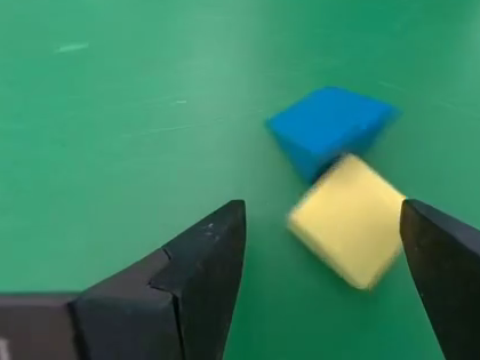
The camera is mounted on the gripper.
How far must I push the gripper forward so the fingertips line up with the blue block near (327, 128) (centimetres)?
2.0 cm.
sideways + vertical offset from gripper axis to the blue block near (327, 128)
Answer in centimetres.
Right: 0.2 cm; up: 2.3 cm.
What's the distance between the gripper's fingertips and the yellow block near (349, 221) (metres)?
0.008 m.
